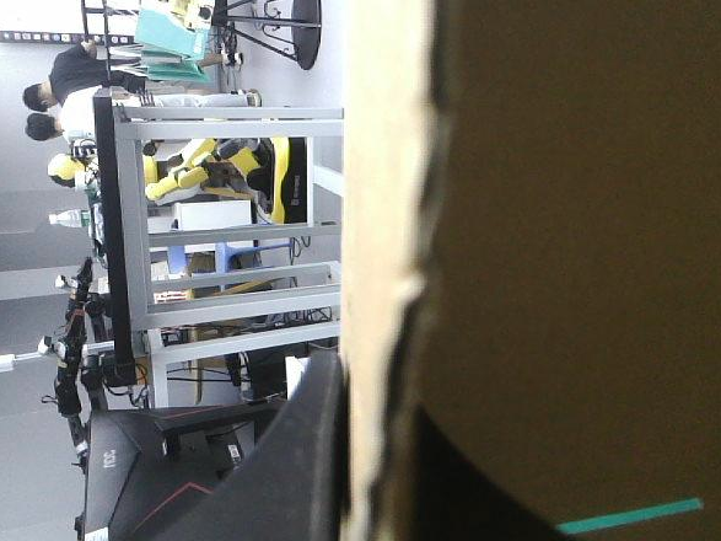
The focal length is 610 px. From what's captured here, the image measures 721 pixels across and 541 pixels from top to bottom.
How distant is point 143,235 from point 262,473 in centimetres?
189.0

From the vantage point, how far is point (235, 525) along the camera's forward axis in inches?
2.57

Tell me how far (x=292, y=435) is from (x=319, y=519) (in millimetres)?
21

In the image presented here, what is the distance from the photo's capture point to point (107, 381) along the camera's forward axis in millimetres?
1972

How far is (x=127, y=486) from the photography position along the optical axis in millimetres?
1500

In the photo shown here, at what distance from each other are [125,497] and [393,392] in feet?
5.143

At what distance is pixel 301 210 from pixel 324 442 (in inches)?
132.24

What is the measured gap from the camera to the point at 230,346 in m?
1.838

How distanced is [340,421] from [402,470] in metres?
0.019

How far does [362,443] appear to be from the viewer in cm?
9.4

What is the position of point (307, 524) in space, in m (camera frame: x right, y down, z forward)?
(-0.006, 0.026, 0.065)

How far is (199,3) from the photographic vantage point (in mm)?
3058

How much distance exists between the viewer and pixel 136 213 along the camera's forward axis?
1.802m

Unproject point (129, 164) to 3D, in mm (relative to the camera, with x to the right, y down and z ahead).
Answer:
(-671, -310, 1744)

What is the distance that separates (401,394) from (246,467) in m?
0.024

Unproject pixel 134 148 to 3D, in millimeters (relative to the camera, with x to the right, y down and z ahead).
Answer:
(-656, -355, 1739)

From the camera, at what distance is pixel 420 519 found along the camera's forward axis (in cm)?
6.7

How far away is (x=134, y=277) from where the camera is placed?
1.862 m
